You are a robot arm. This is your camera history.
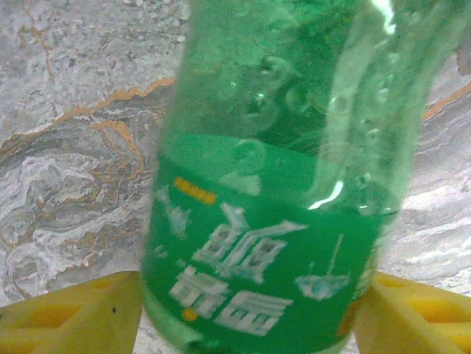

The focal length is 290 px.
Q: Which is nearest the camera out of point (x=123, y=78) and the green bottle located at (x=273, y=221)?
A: The green bottle located at (x=273, y=221).
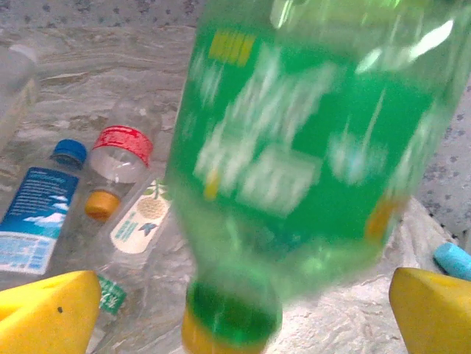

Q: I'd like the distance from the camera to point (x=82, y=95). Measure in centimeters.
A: Approx. 39.2 cm.
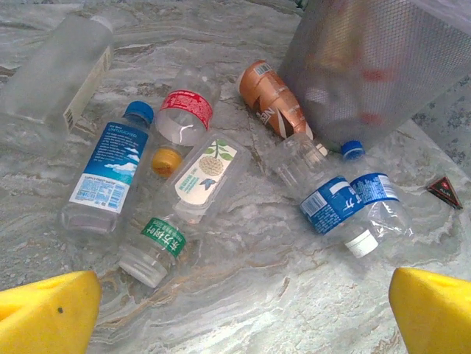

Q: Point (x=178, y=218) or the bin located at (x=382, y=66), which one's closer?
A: Point (x=178, y=218).
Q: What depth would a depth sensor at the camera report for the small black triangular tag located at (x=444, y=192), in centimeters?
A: Approx. 48.3 cm.
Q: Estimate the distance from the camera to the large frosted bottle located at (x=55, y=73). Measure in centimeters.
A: Approx. 29.5 cm.
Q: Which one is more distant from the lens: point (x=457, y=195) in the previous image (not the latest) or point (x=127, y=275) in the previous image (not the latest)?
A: Point (x=457, y=195) in the previous image (not the latest).
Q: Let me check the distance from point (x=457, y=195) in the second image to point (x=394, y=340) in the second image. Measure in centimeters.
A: Approx. 40.2 cm.
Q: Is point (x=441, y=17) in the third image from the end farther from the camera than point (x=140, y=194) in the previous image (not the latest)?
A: No.
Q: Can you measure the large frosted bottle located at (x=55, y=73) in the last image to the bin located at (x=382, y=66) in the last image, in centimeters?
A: Approx. 35.7 cm.
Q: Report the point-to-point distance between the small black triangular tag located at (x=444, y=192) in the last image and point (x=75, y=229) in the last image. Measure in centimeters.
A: Approx. 54.2 cm.
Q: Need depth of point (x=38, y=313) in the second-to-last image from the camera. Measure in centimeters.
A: Approx. 6.7 cm.
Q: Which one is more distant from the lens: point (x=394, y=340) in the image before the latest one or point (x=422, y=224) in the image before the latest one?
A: Point (x=422, y=224) in the image before the latest one.
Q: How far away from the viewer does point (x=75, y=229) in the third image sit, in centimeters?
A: Approx. 22.9 cm.
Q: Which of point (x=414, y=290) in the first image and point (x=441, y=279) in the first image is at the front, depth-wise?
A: Point (x=414, y=290) in the first image.
